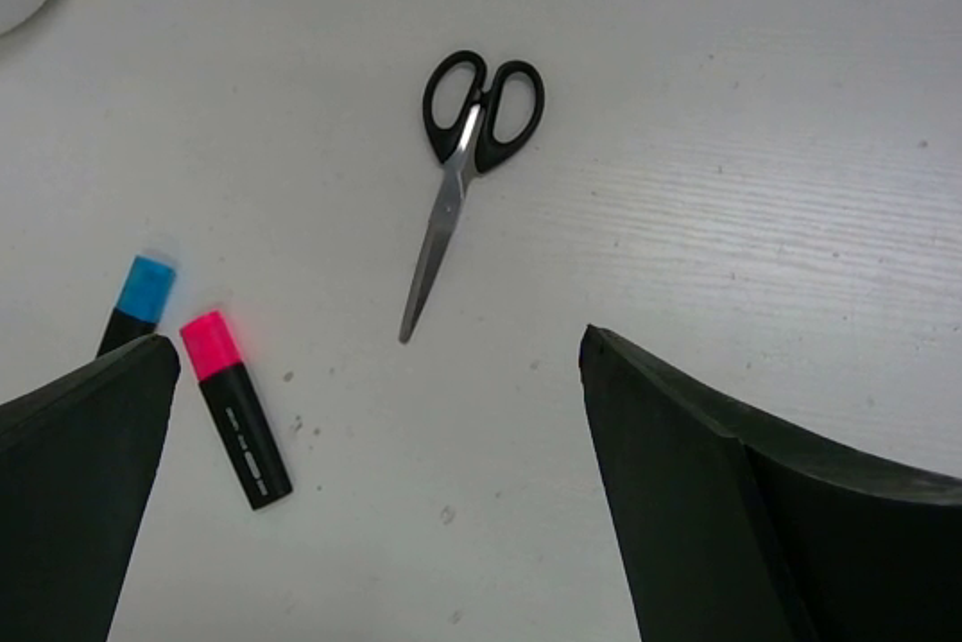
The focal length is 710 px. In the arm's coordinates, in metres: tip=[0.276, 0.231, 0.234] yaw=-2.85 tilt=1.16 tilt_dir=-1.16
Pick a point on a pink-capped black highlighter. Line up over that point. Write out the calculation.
Pink-capped black highlighter: pixel (215, 359)
Where the gripper would land: (510, 405)
Error right in the image ~ -0.151 m
Error up in the image ~ 0.028 m
Image right, in the arm's axes = (cos(yaw), sin(yaw)) = (cos(-2.85), sin(-2.85)) = (-0.958, -0.287)
Image up, in the arm's axes = (-sin(yaw), cos(yaw)) = (0.287, -0.958)
Move = error right * image right + error up * image up = -0.151 * (-0.958, -0.287) + 0.028 * (0.287, -0.958) = (0.153, 0.017) m
Target = tip + move = (0.276, 0.231) + (0.153, 0.017) = (0.429, 0.248) m
Length of the move = sqrt(0.153**2 + 0.017**2) = 0.154 m
Lined up to begin with (within 0.02 m)? 0.154 >= 0.02, so no
